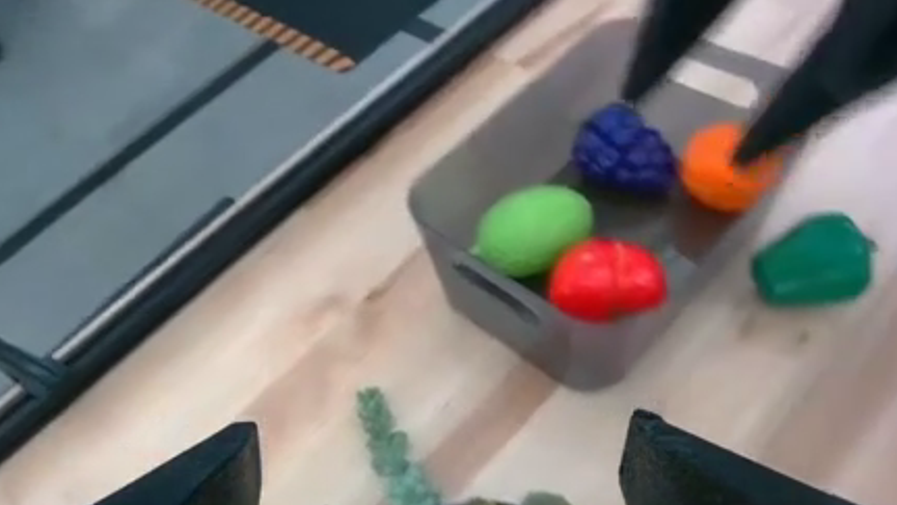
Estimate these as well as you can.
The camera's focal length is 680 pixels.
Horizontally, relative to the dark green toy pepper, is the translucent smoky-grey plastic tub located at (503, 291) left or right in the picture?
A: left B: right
A
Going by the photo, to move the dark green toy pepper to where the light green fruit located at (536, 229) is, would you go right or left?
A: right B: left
B
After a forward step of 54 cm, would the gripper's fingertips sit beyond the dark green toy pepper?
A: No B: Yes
B
